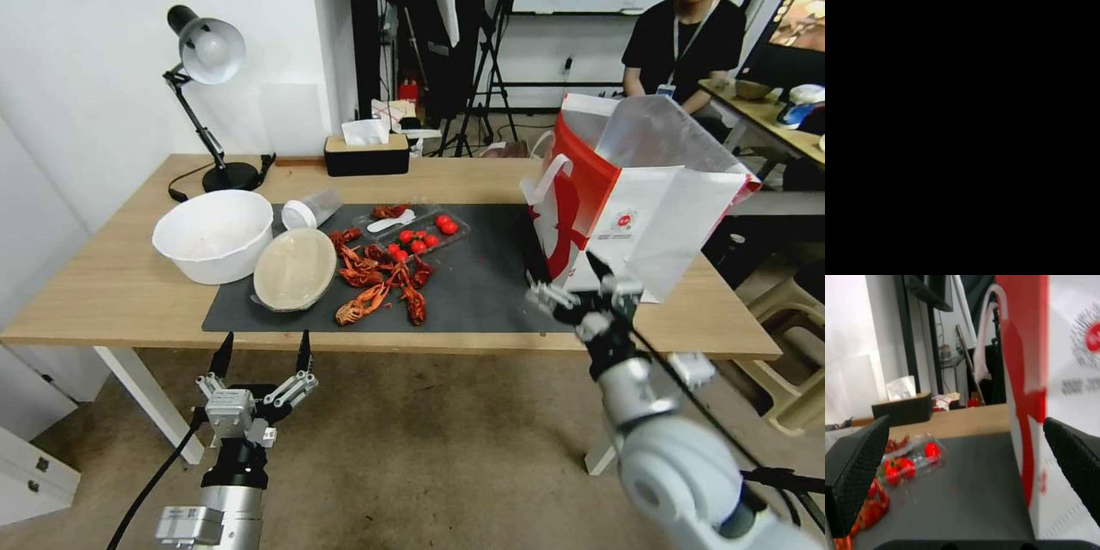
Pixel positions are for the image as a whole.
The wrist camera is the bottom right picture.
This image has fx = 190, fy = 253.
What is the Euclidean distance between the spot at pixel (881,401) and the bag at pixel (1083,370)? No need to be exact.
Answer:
about 73 cm
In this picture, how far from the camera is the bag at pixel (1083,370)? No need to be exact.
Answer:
about 19 cm
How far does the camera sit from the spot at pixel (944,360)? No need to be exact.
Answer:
about 186 cm
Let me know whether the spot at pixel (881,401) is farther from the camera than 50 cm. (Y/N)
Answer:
Y
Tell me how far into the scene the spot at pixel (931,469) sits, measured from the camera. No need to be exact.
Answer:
about 43 cm
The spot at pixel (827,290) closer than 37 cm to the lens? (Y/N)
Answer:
N
